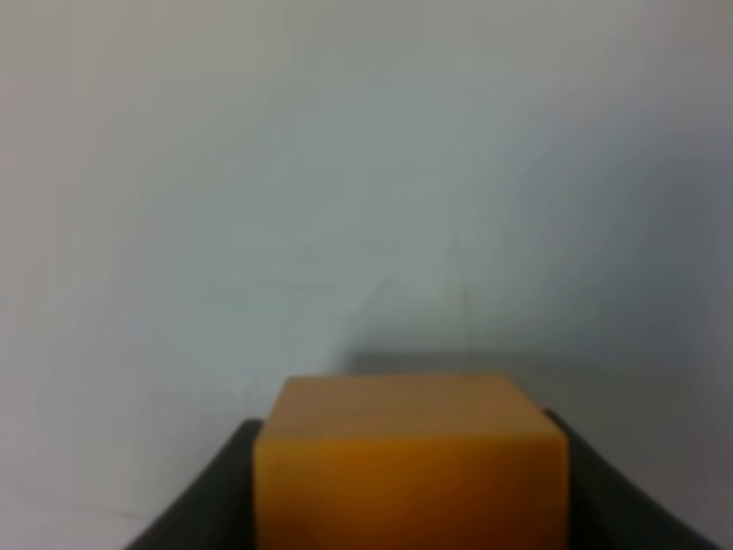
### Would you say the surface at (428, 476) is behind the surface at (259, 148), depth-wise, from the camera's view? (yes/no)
no

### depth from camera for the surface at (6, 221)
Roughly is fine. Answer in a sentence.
Seen from the camera, the surface at (6, 221) lies at a depth of 173 mm.

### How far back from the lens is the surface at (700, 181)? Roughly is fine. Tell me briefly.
The depth at the surface at (700, 181) is 149 mm.

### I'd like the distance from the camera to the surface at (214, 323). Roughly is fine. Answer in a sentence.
From the lens, the surface at (214, 323) is about 164 mm away.

